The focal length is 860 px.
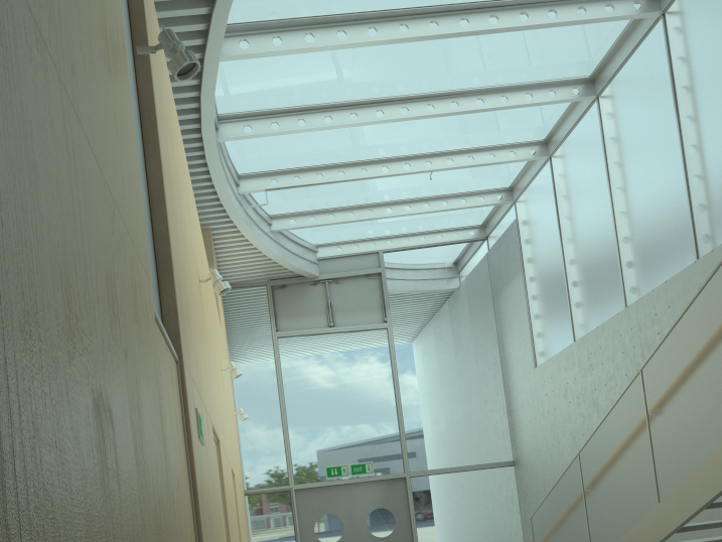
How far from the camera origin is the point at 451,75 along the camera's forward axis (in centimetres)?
1027

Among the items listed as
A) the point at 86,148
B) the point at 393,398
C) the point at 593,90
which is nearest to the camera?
the point at 86,148

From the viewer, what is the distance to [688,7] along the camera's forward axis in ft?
28.9

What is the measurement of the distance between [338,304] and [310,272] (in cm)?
75

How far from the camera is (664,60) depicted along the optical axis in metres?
9.29

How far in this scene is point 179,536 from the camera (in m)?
2.90

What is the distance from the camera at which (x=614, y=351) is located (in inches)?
410

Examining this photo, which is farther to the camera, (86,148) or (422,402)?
(422,402)

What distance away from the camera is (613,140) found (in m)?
10.5

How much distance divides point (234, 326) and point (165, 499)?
12544 mm

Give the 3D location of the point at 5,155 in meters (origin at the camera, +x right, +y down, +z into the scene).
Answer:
(-0.44, -0.13, 1.16)

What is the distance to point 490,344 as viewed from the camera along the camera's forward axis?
1521 cm

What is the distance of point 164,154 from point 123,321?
2406 millimetres

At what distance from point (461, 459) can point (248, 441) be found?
3677 mm

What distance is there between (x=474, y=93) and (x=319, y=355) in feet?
18.7

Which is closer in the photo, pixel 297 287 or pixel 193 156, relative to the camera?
pixel 193 156

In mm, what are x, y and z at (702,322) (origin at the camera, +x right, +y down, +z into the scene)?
(2179, 322, 5468)

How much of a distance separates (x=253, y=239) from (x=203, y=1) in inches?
219

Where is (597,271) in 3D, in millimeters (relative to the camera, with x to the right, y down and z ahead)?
(2976, 15, 10979)

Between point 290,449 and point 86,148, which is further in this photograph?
point 290,449

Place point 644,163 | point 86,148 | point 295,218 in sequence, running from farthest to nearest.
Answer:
point 295,218 → point 644,163 → point 86,148

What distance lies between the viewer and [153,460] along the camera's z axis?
2.21 metres

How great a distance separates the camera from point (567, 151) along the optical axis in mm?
11926
